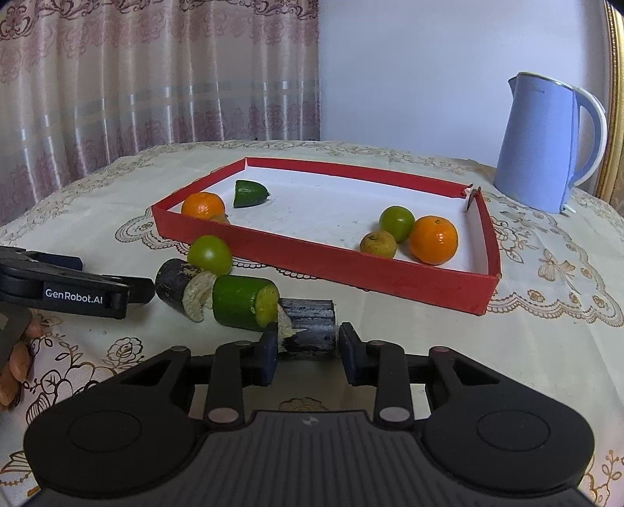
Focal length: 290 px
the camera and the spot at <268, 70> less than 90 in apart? Yes.
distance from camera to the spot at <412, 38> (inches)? 32.8 in.
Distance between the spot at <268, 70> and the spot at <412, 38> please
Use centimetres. Best guess: 61.1 cm.
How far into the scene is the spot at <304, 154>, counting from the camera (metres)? About 0.530 m.
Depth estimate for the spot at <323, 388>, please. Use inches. It's 5.6 in away.
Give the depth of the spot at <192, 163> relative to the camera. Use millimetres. Somewhere near 514 mm.
